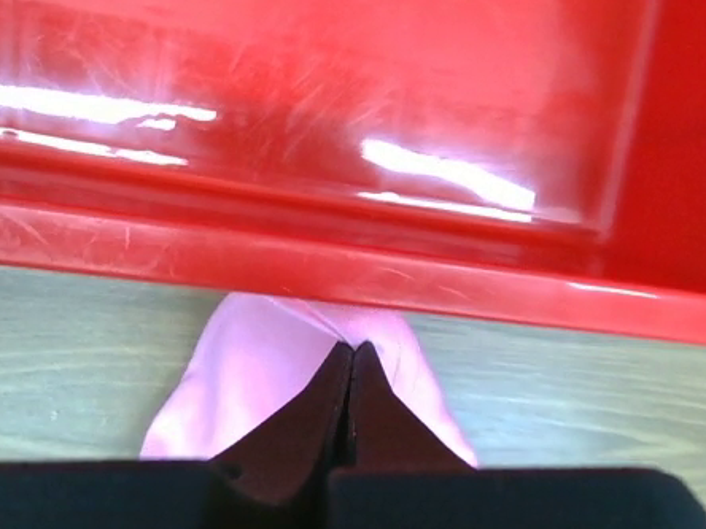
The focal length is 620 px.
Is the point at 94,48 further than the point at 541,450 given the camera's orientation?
No

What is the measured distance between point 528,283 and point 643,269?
78 millimetres

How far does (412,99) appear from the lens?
208 millimetres

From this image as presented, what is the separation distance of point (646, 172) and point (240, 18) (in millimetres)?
143

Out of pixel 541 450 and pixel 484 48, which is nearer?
pixel 484 48

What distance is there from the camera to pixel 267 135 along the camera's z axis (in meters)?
0.202

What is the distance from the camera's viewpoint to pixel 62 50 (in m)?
0.188

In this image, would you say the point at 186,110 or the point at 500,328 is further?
the point at 500,328

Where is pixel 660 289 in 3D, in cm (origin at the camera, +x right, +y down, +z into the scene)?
(7.6, 0.6, 15.0)

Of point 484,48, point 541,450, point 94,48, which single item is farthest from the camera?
point 541,450

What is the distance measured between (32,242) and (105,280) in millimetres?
78

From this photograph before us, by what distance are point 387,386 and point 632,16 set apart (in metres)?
0.177

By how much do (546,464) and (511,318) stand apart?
12.4 cm

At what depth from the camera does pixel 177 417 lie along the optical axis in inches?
8.12

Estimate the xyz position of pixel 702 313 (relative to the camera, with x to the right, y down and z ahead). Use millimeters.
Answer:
(88, 12, 152)

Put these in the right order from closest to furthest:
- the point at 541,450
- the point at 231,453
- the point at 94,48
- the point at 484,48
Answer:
1. the point at 231,453
2. the point at 94,48
3. the point at 484,48
4. the point at 541,450

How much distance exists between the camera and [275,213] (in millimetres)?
202

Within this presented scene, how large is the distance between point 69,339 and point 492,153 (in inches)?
6.02

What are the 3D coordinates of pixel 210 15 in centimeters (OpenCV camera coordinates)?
(-4.4, -7.7, 19.4)

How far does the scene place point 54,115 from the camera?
191 millimetres

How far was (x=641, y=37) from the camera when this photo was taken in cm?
21.8

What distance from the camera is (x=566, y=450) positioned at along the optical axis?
9.45 inches

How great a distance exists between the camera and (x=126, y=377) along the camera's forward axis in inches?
8.09
